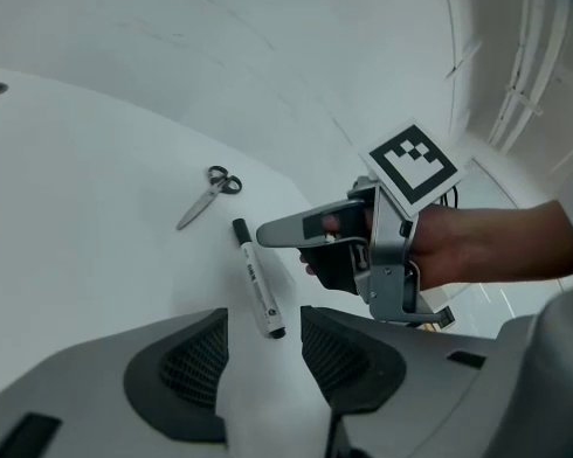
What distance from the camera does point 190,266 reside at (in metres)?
0.146

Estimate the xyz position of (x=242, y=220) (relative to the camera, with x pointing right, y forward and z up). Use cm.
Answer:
(-5.7, 22.6, 1.1)

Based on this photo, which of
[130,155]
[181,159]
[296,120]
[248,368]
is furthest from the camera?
[296,120]

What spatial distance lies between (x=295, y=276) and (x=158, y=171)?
0.240m

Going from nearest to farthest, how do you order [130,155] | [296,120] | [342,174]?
[130,155] → [296,120] → [342,174]

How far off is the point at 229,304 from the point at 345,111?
0.913m

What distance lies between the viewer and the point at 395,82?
688mm

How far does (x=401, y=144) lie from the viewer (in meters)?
0.119

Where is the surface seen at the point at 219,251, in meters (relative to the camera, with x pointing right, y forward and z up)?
(-0.073, 0.183, -0.026)

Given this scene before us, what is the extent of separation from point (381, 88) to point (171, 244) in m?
1.077

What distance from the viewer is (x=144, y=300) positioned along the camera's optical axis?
0.099 m

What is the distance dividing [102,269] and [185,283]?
0.219 ft

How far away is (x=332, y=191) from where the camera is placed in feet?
3.950

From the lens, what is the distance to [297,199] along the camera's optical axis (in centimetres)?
53.1

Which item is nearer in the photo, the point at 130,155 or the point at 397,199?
the point at 397,199

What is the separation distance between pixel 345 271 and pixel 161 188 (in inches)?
8.99

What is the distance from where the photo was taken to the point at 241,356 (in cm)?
12.7

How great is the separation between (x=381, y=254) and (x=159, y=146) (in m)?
0.317

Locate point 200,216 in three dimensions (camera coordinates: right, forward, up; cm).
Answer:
(-10.2, 19.5, 1.4)

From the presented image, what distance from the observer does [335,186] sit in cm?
117.2

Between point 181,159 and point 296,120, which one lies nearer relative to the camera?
point 181,159

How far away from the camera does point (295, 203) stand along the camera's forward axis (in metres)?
0.485

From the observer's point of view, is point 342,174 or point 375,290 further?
point 342,174
